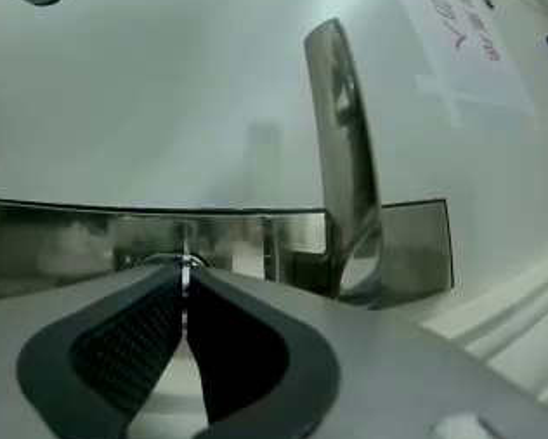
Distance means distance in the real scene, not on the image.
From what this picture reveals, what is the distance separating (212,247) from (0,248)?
13.1 centimetres

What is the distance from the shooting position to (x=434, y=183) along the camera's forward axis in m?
0.212

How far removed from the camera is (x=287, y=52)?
0.589ft

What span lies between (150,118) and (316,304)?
5.46 inches

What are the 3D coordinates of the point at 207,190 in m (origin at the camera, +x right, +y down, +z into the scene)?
(-0.039, -0.017, 0.154)

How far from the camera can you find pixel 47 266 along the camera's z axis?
117mm

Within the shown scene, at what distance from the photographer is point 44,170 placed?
12.1 centimetres

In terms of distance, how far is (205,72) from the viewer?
0.517 ft

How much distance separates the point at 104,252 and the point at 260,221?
90 mm

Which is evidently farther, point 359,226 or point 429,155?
point 429,155

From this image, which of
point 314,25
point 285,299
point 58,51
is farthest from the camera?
point 314,25

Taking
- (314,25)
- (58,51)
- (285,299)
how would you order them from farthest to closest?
(314,25), (58,51), (285,299)

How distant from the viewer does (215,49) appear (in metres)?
0.161

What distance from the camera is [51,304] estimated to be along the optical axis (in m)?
0.067

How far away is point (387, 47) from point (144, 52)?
221 millimetres

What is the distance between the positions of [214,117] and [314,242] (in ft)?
0.331

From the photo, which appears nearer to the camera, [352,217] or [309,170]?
[352,217]

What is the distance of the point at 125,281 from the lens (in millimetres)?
91

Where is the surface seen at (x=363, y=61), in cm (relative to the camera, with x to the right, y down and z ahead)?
(8.5, -12.9, 20.2)

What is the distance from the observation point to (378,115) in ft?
0.657

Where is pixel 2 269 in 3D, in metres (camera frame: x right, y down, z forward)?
(-0.154, 0.044, 0.108)

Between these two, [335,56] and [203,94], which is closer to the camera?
[335,56]

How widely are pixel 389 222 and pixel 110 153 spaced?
0.628 feet
